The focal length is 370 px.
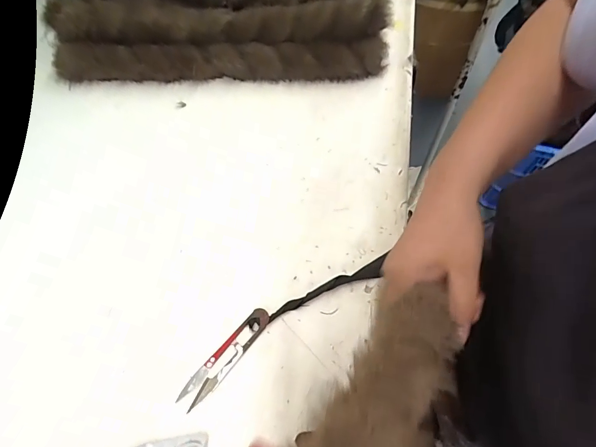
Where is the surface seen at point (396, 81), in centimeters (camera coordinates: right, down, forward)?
(11.9, -17.2, 44.8)

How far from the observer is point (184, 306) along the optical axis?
38.2 centimetres

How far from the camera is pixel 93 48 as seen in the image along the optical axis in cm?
46.0

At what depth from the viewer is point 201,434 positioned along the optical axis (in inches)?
11.49

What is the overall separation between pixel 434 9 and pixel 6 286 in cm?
121.9

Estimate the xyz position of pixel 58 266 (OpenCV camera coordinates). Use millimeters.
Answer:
(-284, 51, 440)

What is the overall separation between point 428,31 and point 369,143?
982 mm

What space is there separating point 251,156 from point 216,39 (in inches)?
5.97

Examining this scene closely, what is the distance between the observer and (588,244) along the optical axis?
19.7 cm

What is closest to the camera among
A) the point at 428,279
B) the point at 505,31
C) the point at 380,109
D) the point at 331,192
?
the point at 428,279

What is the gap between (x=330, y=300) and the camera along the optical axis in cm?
33.7

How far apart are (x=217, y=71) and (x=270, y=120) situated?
0.309 ft

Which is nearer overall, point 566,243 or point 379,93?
point 566,243

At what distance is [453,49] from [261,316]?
123.9cm

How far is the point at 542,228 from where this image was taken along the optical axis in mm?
224

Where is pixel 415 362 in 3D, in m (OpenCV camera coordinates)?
(0.059, 0.070, 0.187)

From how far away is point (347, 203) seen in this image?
0.381m

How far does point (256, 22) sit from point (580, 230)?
1.254 feet

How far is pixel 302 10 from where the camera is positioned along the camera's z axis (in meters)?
0.416

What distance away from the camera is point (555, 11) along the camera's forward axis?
309 millimetres

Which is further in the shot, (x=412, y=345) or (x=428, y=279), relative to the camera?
(x=428, y=279)

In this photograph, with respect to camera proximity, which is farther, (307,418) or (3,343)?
(3,343)

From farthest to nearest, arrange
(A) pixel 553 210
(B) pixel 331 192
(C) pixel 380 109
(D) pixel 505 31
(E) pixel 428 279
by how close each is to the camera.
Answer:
(D) pixel 505 31 > (C) pixel 380 109 > (B) pixel 331 192 > (E) pixel 428 279 > (A) pixel 553 210
